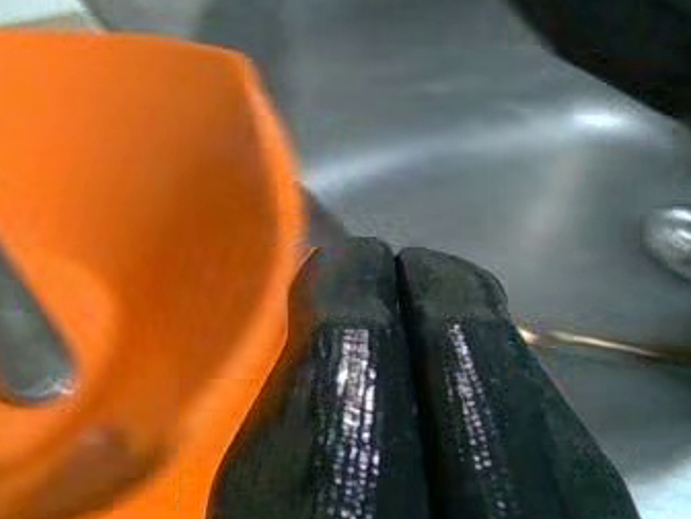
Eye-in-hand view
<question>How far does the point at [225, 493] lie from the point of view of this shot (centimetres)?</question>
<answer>6.6 centimetres</answer>
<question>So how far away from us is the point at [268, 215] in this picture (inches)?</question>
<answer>8.1 inches</answer>
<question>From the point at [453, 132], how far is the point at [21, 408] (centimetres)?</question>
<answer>47.4 centimetres</answer>
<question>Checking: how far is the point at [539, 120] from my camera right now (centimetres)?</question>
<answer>67.9 centimetres</answer>
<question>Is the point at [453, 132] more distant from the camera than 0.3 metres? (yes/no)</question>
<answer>yes</answer>
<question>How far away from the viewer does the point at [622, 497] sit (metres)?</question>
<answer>0.067 metres</answer>
